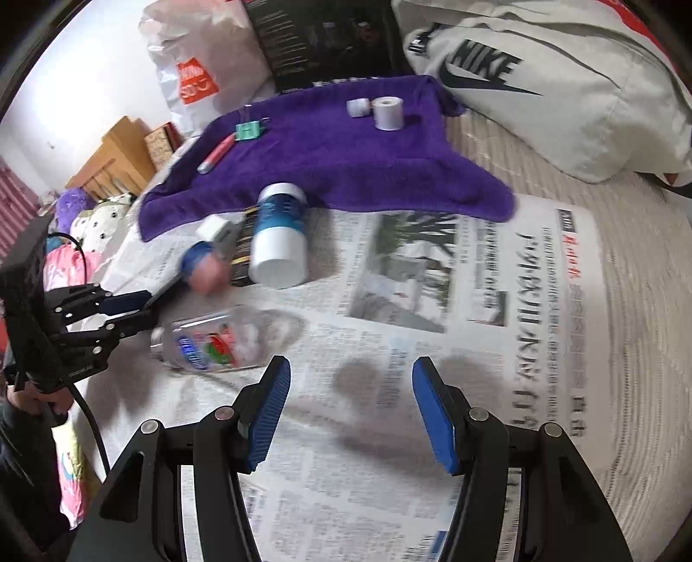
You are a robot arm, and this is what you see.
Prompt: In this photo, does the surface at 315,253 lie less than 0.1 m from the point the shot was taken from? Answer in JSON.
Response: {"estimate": false}

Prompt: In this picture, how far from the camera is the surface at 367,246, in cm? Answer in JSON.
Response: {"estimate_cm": 18.2}

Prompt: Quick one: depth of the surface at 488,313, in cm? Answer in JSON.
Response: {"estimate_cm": 14.1}

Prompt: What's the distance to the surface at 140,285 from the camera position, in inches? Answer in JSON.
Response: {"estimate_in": 9.0}

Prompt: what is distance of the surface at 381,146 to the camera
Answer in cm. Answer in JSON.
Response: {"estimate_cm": 22.8}

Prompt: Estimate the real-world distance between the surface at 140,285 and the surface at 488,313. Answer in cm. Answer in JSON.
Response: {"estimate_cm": 32.8}

